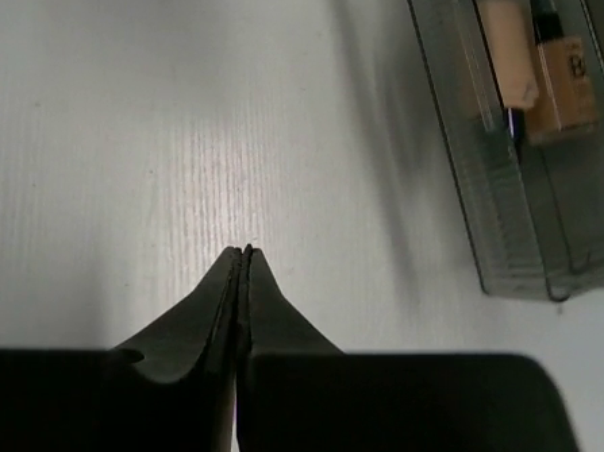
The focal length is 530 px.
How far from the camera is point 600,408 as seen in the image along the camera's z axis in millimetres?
396

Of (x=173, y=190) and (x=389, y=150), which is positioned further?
(x=389, y=150)

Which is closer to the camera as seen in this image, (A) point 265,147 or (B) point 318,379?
(B) point 318,379

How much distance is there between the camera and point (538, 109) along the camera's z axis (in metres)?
0.295

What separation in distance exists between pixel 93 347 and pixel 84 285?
3.3 cm

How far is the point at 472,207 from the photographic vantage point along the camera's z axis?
295mm

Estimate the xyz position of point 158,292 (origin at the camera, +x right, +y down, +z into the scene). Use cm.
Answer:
(-8.0, 3.7, 29.3)

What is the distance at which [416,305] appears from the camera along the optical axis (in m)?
0.351

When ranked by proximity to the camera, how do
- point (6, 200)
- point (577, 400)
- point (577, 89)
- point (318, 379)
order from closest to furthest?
point (318, 379)
point (6, 200)
point (577, 89)
point (577, 400)

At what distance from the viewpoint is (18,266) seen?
26.8 centimetres

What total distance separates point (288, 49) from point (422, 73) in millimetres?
99

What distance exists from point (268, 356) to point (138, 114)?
28.9 cm

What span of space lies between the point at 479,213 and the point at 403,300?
8.6 cm

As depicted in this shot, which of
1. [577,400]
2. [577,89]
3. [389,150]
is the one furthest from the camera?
[577,400]

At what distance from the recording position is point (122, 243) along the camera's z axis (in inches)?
11.35

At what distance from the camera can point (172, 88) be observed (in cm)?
30.7

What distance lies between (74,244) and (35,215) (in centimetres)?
2.6

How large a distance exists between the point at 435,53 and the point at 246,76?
4.43 inches

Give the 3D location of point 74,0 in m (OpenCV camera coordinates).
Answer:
(-0.131, -0.131, 0.291)

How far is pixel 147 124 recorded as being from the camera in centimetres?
29.9

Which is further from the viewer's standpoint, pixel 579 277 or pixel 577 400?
pixel 577 400

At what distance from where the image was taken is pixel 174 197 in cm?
30.1

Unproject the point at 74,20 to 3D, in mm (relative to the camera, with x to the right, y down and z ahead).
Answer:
(-131, -118, 290)
